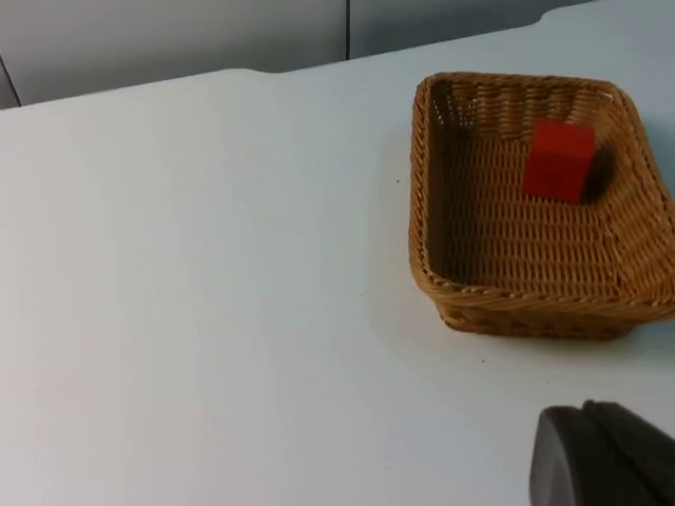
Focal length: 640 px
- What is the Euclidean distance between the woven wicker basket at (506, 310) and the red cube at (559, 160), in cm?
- Roughly 17.6 centimeters in a straight line.
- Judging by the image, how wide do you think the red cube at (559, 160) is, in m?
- Around 0.051 meters, I'd say.
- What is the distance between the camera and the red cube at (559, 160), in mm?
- It's about 556 millimeters away.
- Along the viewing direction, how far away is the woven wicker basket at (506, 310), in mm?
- About 450 millimeters from the camera.
